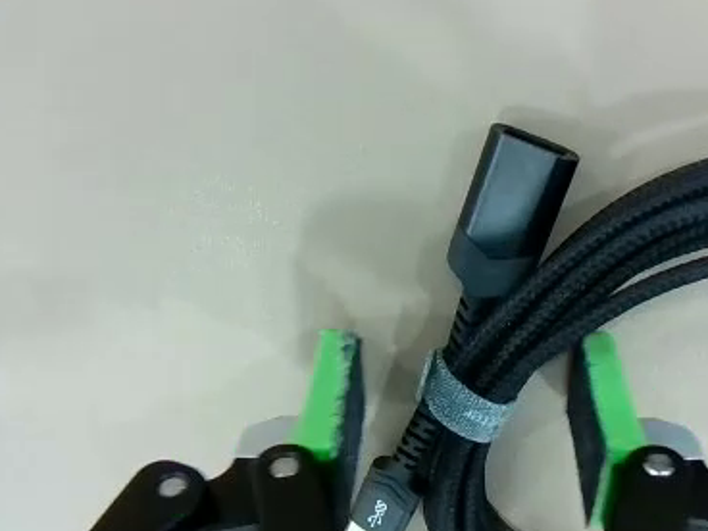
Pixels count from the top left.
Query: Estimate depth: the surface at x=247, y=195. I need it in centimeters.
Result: The surface at x=247, y=195 sits 14.3 centimeters from the camera.
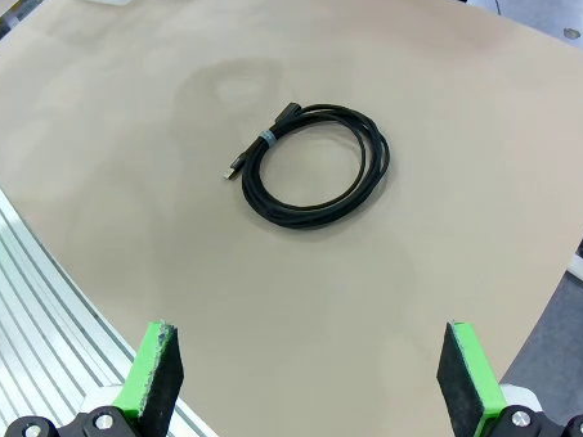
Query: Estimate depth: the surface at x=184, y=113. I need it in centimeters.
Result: The surface at x=184, y=113 sits 57.8 centimeters from the camera.
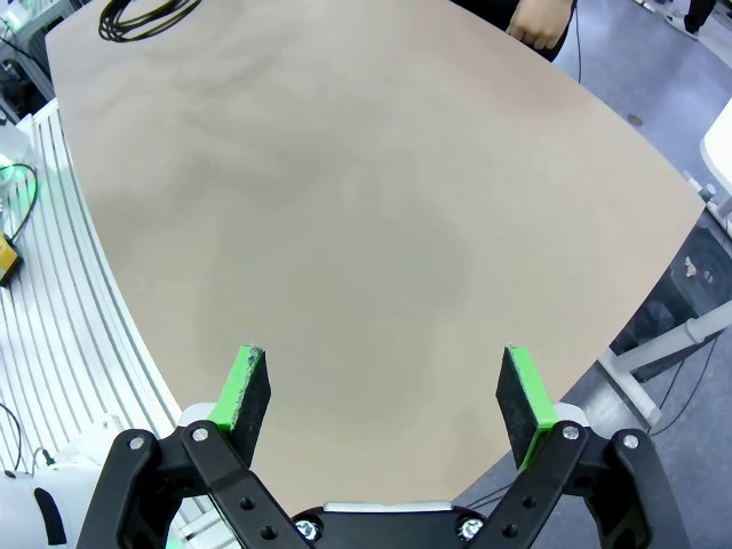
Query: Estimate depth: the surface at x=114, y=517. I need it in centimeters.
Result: The surface at x=114, y=517 sits 6.3 centimeters from the camera.
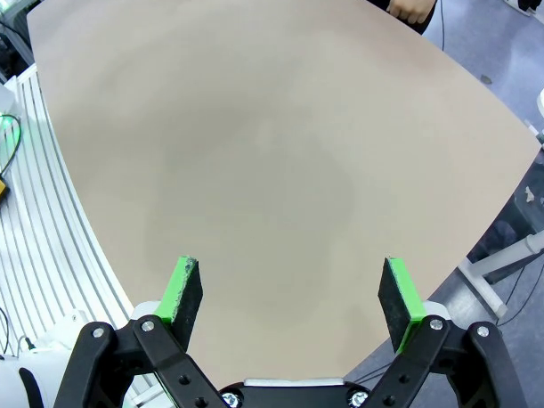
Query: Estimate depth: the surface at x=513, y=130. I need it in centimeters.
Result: The surface at x=513, y=130 sits 38.9 centimeters from the camera.
